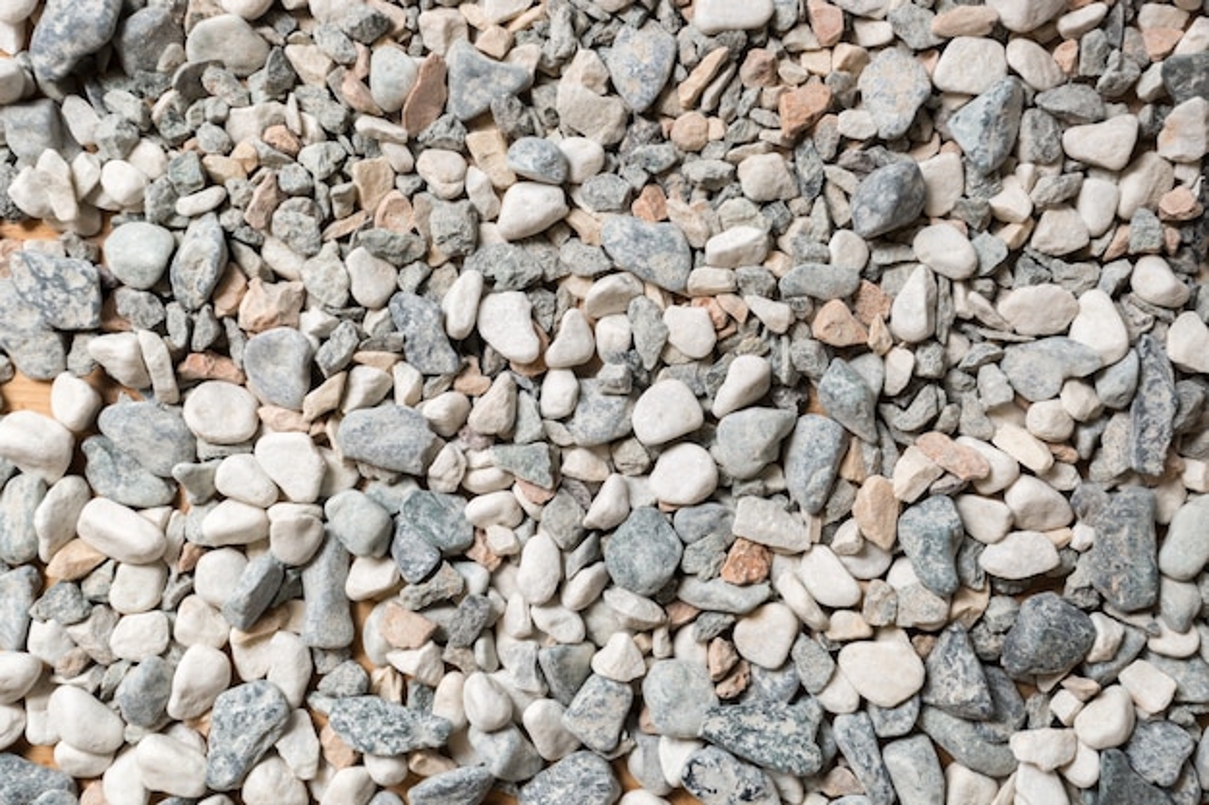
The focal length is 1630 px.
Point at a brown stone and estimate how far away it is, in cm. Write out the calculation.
Pixel: (425, 97)
Endpoints: (412, 136), (439, 56)
Apparent span = √((439 − 412)² + (136 − 56)²) = 84 px
True span ≈ 1.9 cm
Distance from the camera = focal length × true span / apparent span = 1630 × 1.9 / 84 = 36.9 cm
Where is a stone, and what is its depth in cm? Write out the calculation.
Pixel: (989, 124)
Endpoints: (972, 165), (1012, 78)
Apparent span = √((1012 − 972)² + (165 − 78)²) = 96 px
True span ≈ 2.1 cm
Distance from the camera = focal length × true span / apparent span = 1630 × 2.1 / 96 = 35.7 cm
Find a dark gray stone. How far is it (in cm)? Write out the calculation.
Pixel: (1152, 408)
Endpoints: (1150, 473), (1153, 336)
Apparent span = √((1153 − 1150)² + (473 − 336)²) = 137 px
True span ≈ 3.0 cm
Distance from the camera = focal length × true span / apparent span = 1630 × 3.0 / 137 = 35.7 cm
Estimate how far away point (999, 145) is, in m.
0.363
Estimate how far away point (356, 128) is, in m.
0.371
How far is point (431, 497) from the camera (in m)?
0.368
